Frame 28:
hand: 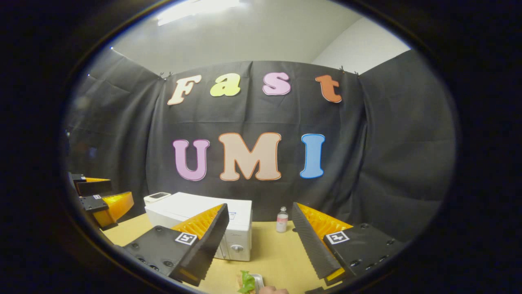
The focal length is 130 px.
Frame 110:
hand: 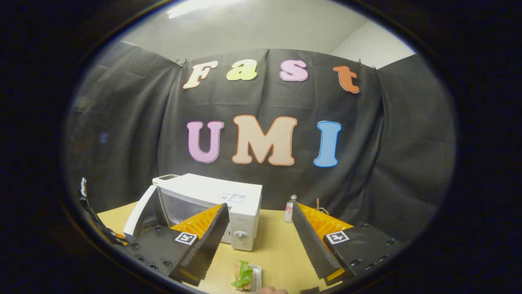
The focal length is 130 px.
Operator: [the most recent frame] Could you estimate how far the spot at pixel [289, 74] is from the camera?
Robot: about 716 mm
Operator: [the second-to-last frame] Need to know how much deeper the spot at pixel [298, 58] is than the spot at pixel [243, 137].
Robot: about 778 mm
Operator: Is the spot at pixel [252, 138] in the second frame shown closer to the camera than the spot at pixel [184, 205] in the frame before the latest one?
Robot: no
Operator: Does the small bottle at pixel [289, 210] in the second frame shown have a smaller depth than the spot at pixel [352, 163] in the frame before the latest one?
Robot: yes
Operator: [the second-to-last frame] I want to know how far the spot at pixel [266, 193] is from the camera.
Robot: about 751 mm
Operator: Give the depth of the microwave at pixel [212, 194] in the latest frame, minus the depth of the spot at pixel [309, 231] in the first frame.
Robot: 359 mm
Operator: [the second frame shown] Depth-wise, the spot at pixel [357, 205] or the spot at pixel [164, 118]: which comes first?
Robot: the spot at pixel [357, 205]
